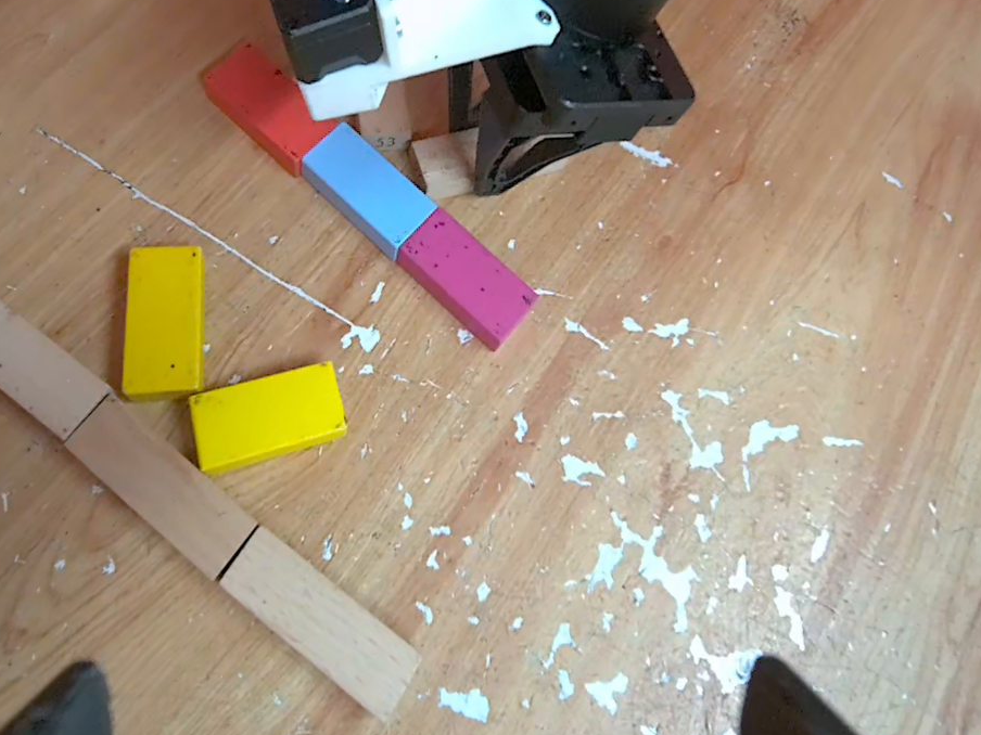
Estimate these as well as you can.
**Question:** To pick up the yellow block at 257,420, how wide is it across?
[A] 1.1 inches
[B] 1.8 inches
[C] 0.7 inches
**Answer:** [A] 1.1 inches

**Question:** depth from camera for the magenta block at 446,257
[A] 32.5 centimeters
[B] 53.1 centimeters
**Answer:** [A] 32.5 centimeters

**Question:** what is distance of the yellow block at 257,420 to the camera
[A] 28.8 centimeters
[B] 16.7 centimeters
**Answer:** [A] 28.8 centimeters

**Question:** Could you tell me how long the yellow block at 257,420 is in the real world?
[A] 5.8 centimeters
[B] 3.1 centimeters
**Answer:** [A] 5.8 centimeters

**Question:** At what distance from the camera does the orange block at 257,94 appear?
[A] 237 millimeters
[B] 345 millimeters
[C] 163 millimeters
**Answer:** [B] 345 millimeters

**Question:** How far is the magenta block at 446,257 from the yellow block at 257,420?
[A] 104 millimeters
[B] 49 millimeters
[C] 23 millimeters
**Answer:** [A] 104 millimeters

